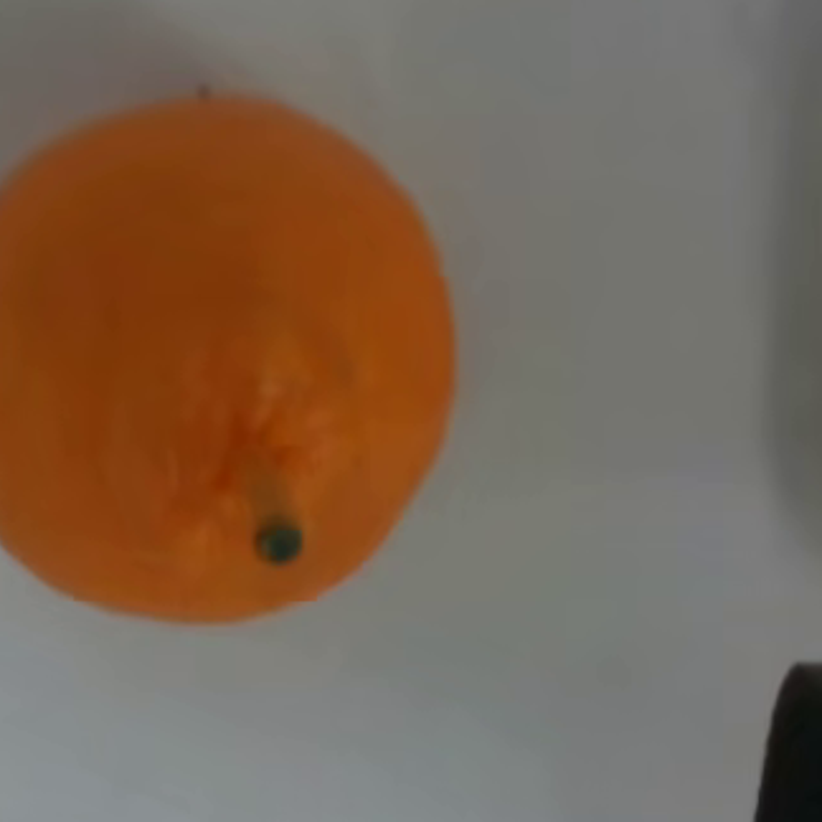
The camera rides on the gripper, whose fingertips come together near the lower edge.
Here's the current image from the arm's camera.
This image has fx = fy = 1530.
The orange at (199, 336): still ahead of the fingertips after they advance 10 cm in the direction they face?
No

